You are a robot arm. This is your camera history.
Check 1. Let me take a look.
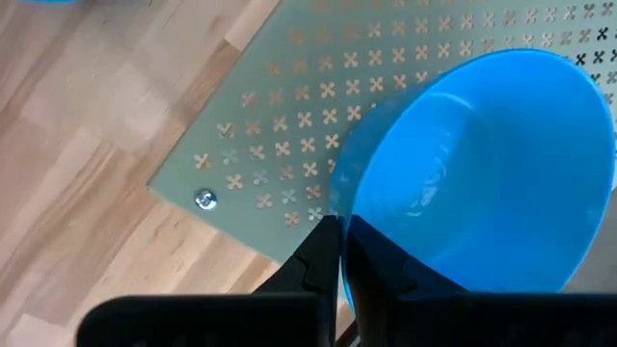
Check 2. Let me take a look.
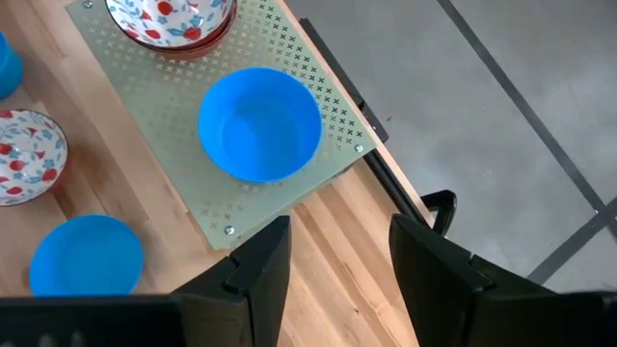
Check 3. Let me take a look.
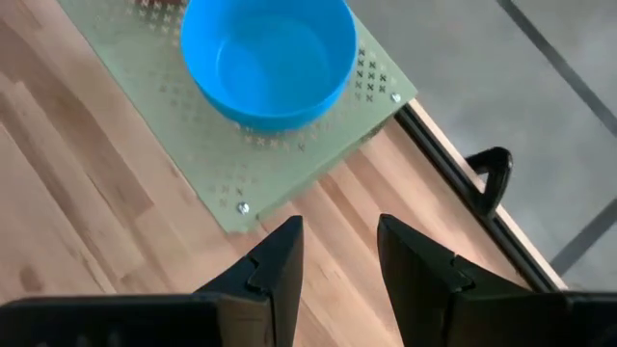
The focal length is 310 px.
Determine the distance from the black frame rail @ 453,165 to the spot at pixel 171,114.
34.7 centimetres
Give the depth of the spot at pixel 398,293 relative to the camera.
8.5 centimetres
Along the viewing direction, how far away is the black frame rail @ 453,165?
41.7 centimetres
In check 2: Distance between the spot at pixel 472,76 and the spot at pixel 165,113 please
175.0 centimetres
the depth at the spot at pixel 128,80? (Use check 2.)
33.7 centimetres
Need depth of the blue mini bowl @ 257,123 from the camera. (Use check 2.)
34.9 centimetres
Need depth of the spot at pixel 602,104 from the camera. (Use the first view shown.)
11.7 centimetres
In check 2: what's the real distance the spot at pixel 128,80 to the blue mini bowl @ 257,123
14.7 centimetres
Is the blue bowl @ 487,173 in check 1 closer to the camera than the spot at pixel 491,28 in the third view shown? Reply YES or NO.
YES
